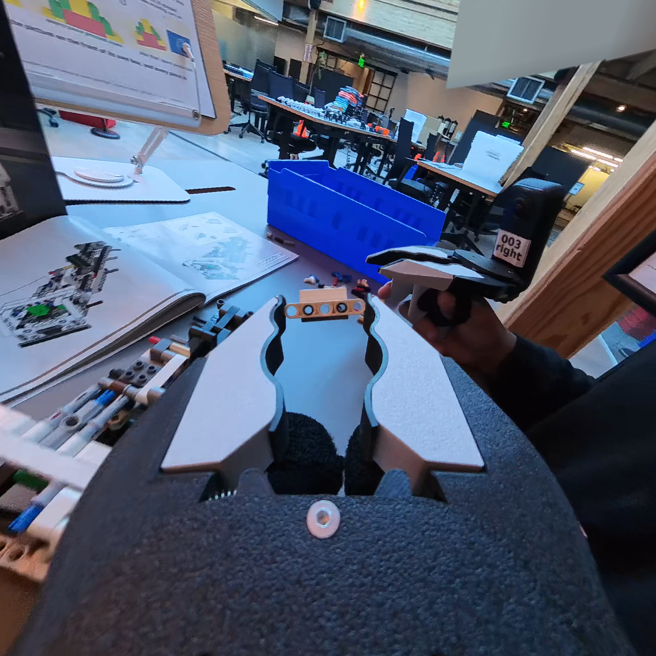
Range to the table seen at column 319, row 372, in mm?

About 272 mm.

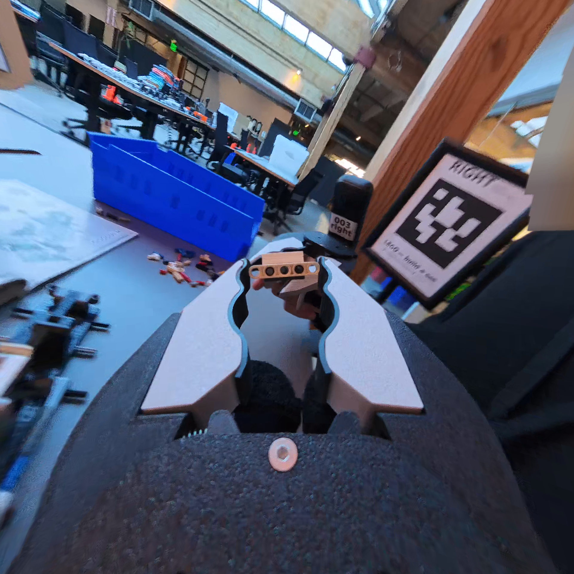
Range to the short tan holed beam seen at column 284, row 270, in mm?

About 135 mm.

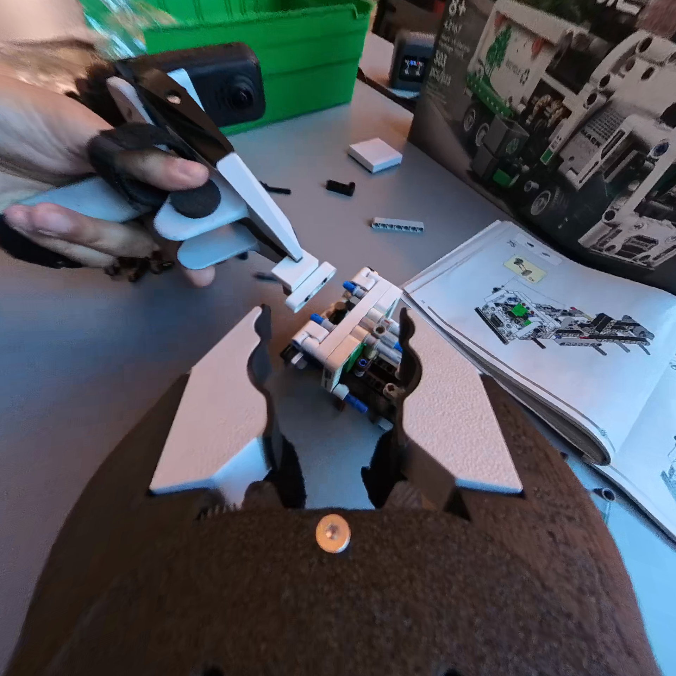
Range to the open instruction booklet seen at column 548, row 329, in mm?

About 236 mm.

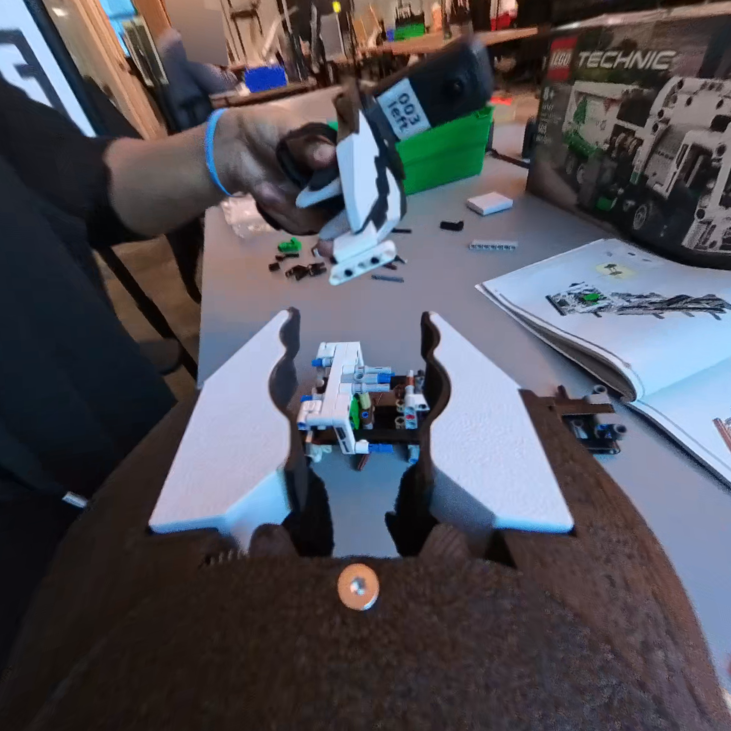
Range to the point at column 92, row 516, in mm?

About 64 mm.

